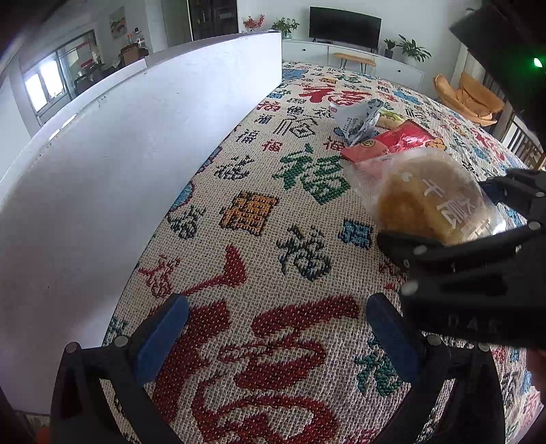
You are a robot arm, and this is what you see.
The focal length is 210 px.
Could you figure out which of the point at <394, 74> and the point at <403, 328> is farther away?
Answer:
The point at <394, 74>
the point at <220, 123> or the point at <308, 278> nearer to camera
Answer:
The point at <308, 278>
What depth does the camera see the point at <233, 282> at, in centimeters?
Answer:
~11.6 cm
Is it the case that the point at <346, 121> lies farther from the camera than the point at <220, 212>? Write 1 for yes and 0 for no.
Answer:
1
